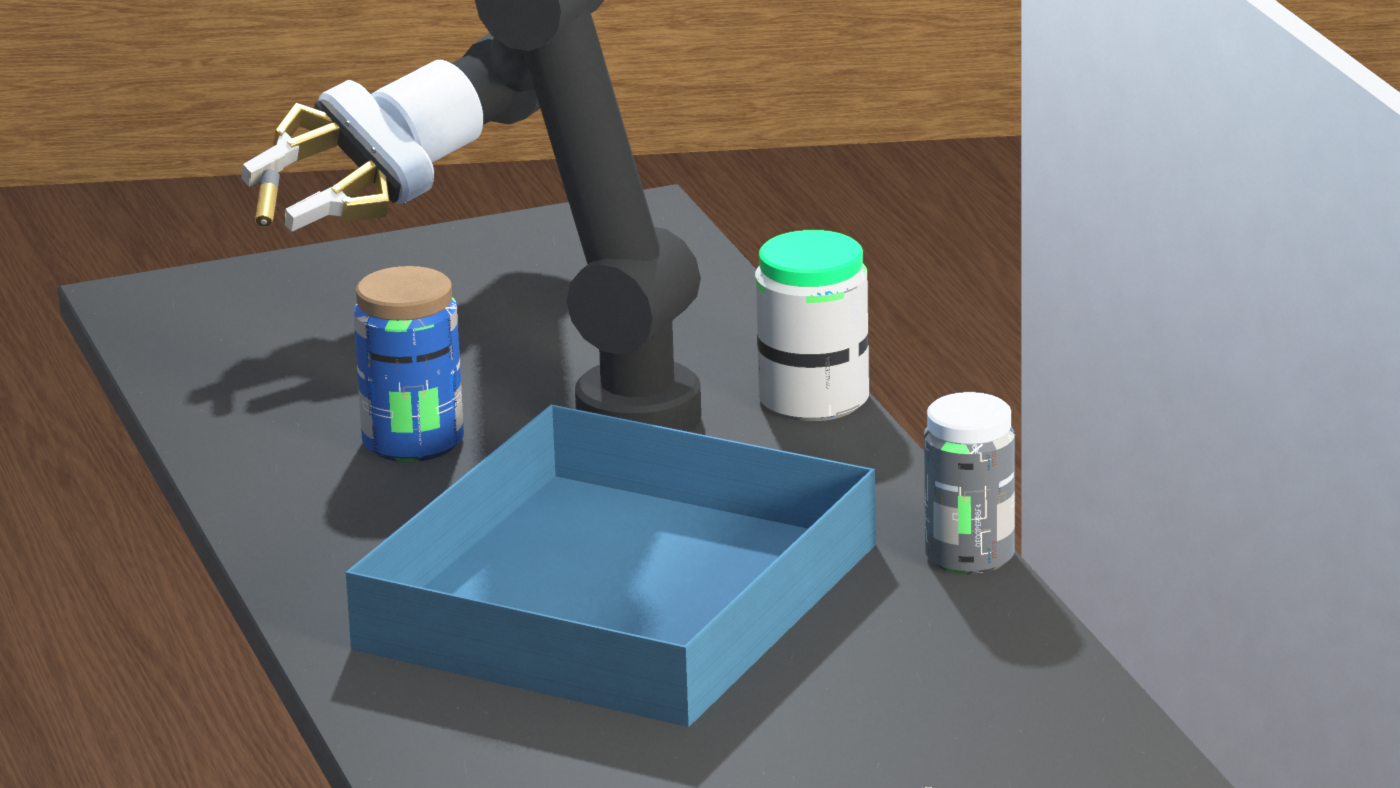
For this image, determine the depth of the bin seen at [613, 563]. Reply in plain English.
The camera is 3.51 m from the bin seen at [613, 563].
Tell me if the jar seen at [408, 364] is nearer to the camera than 6 m. Write 1 for yes and 0 for no.
1
I need to know which of the battery seen at [267, 198] and the spot at [1023, 527] is farther from the camera. Reply in plain English.
The spot at [1023, 527], I'd say.
So is the spot at [425, 460] further from the camera than 2 m, would you say? Write 1 for yes and 0 for no.
1
